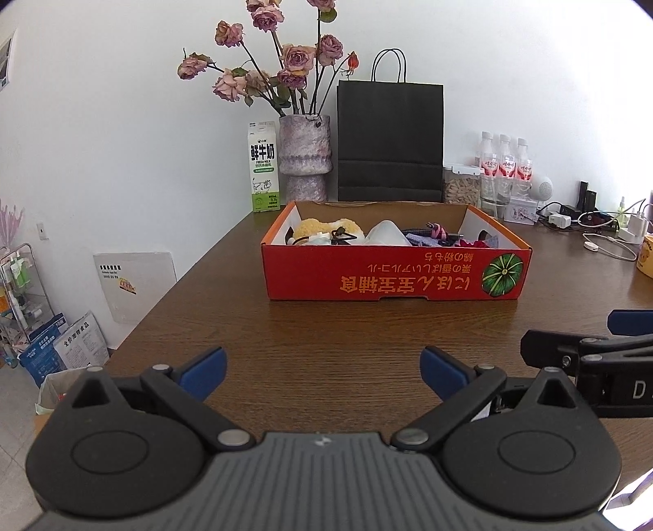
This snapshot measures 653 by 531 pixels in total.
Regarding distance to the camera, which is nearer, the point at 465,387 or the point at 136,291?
the point at 465,387

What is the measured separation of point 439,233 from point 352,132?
1.190 ft

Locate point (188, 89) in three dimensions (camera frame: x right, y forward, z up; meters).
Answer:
(-0.404, 0.726, 0.550)

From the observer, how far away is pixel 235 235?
0.602m

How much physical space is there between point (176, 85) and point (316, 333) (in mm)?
875

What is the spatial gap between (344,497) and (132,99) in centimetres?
112.2

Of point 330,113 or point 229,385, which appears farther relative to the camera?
point 330,113

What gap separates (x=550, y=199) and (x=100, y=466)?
109.2 centimetres

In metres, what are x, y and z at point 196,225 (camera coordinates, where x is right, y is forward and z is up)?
(-0.411, 0.915, 0.153)

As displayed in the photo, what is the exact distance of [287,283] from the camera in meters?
0.353

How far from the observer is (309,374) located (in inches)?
10.01

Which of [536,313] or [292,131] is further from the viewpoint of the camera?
[292,131]

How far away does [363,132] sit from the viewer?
2.177 feet

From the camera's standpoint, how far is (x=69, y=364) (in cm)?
94.1

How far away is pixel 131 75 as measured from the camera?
0.698 metres

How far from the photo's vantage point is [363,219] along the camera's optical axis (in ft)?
1.790

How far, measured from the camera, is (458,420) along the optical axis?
65 mm

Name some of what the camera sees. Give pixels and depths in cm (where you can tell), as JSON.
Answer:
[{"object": "yellow sponge", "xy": [316, 228], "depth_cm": 43.6}, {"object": "black paper bag", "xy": [390, 143], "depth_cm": 66.6}, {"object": "black cable", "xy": [425, 231]}, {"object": "milk carton", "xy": [264, 168], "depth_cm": 72.9}, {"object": "red cardboard box", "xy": [392, 278], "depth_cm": 33.9}]
